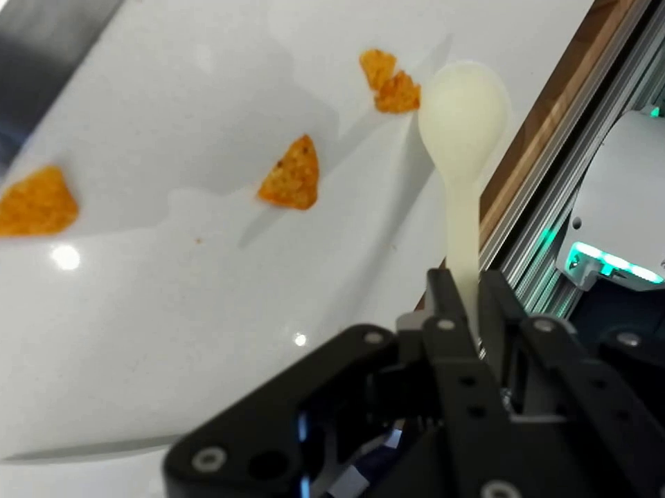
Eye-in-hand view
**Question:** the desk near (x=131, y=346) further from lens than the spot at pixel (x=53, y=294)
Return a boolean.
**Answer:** true

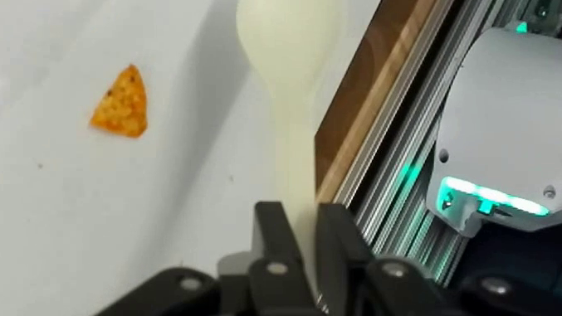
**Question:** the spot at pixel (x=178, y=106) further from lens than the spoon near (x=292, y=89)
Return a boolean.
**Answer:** true

